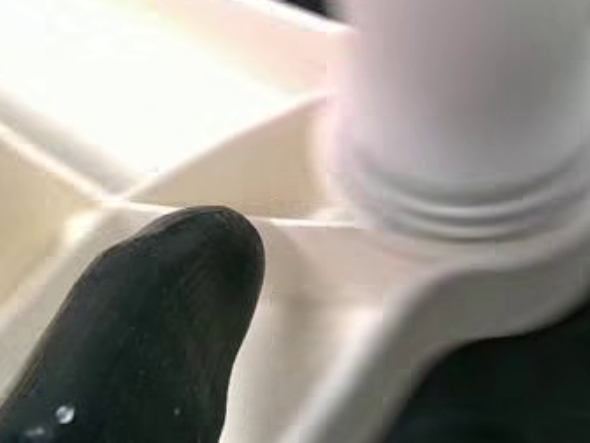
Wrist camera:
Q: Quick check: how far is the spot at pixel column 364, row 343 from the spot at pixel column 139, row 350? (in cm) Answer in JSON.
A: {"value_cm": 4.7}
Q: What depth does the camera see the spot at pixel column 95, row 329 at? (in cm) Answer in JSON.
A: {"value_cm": 7.0}
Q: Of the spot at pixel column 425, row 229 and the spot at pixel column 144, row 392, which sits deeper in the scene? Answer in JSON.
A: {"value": "spot at pixel column 425, row 229"}
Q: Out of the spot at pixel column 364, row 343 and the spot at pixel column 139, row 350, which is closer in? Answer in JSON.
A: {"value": "spot at pixel column 139, row 350"}
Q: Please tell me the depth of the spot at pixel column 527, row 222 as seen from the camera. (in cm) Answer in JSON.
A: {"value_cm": 10.5}
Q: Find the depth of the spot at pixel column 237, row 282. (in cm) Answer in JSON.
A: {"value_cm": 9.6}
